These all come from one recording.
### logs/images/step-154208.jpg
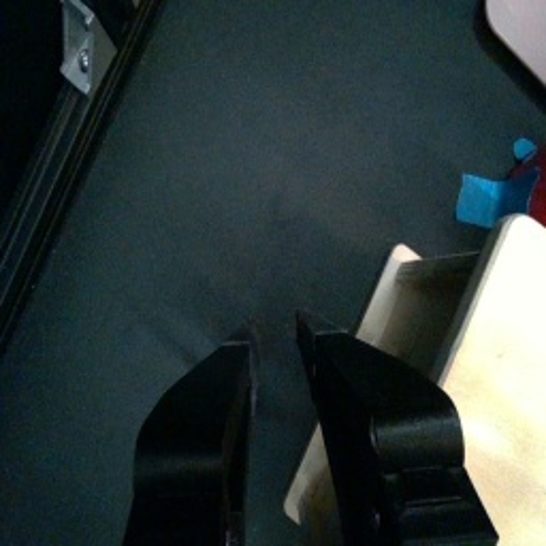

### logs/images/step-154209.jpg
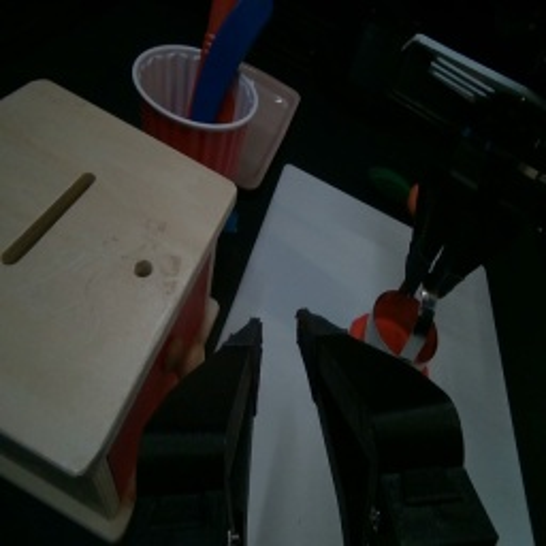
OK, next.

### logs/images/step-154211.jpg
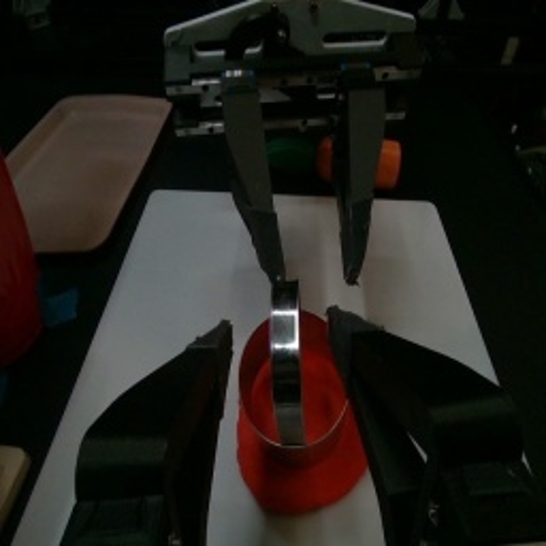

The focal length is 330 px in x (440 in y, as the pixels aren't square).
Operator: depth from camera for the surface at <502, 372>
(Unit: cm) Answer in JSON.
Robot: {"value_cm": 21.2}
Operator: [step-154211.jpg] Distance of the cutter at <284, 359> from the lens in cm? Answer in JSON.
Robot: {"value_cm": 13.1}
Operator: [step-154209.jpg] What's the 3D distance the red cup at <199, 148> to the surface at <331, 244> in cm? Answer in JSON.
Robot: {"value_cm": 17.4}
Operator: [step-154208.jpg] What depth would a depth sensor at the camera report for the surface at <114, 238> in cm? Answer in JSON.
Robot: {"value_cm": 28.3}
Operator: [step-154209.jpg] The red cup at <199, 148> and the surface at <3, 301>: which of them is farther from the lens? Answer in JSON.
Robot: {"value": "red cup at <199, 148>"}
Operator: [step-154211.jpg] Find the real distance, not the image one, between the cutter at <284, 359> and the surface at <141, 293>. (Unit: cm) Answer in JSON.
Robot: {"value_cm": 15.7}
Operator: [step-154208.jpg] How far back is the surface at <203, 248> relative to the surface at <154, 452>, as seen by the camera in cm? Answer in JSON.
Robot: {"value_cm": 21.7}
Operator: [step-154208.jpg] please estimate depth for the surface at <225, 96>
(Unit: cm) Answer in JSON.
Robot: {"value_cm": 28.5}
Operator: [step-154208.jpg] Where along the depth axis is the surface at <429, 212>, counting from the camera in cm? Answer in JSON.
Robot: {"value_cm": 29.5}
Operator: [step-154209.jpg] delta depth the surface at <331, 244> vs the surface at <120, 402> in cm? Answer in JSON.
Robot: {"value_cm": 23.2}
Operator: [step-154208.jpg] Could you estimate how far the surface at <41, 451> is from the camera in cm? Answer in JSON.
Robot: {"value_cm": 28.3}
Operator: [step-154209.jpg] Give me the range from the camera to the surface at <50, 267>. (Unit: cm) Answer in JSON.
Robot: {"value_cm": 15.2}
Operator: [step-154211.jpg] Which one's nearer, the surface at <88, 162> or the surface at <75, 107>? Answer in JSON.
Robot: {"value": "surface at <88, 162>"}
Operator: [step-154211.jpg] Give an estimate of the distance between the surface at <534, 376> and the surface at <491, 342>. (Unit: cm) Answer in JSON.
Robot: {"value_cm": 2.7}
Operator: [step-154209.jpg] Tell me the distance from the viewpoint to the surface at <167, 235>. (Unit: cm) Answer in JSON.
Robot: {"value_cm": 17.8}
